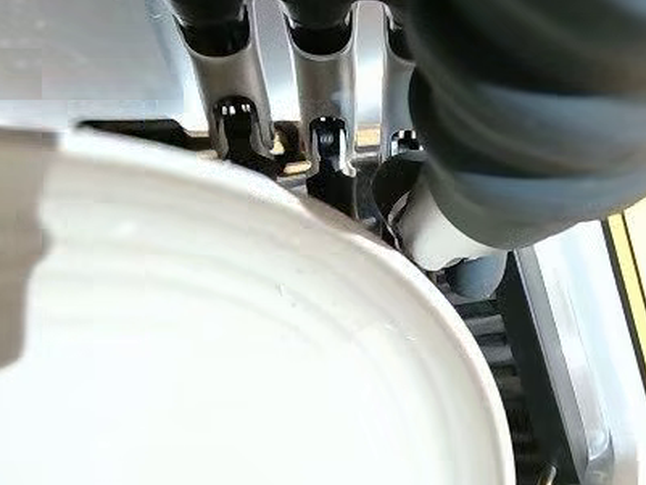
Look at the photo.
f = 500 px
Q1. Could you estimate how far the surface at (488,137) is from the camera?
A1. 6.2 cm

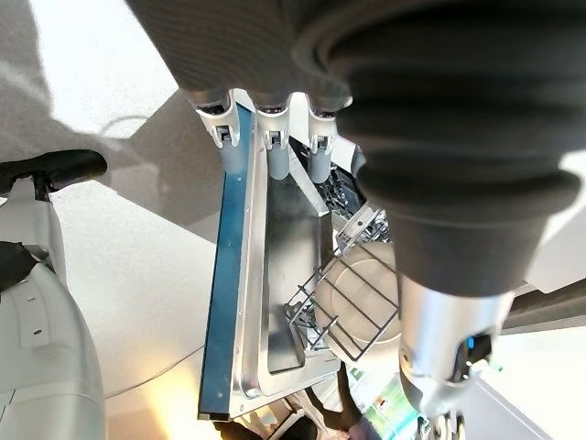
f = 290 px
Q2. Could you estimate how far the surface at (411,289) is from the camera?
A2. 7.7 cm

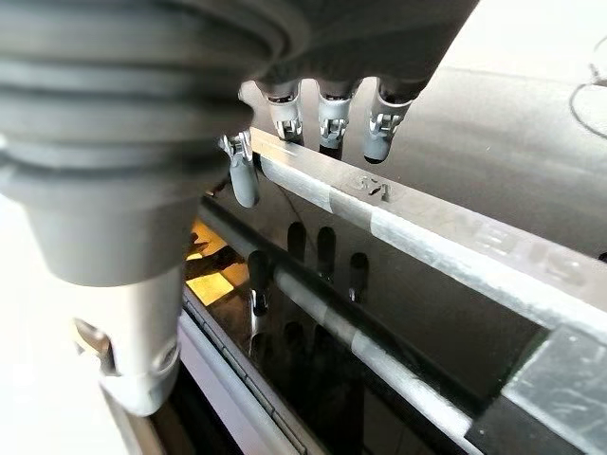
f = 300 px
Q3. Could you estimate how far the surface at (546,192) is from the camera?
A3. 16.3 cm

